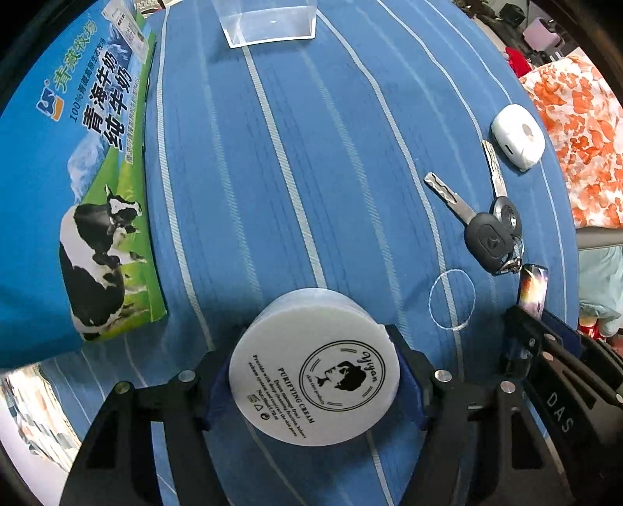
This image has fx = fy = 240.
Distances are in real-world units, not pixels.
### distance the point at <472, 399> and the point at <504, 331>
Looks like 2.9 inches.

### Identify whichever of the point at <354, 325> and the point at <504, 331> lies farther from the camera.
The point at <504, 331> lies farther out.

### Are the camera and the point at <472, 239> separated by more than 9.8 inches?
No.

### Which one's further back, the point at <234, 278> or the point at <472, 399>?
The point at <234, 278> sits farther back.

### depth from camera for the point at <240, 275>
Estimated at 4.0 inches.

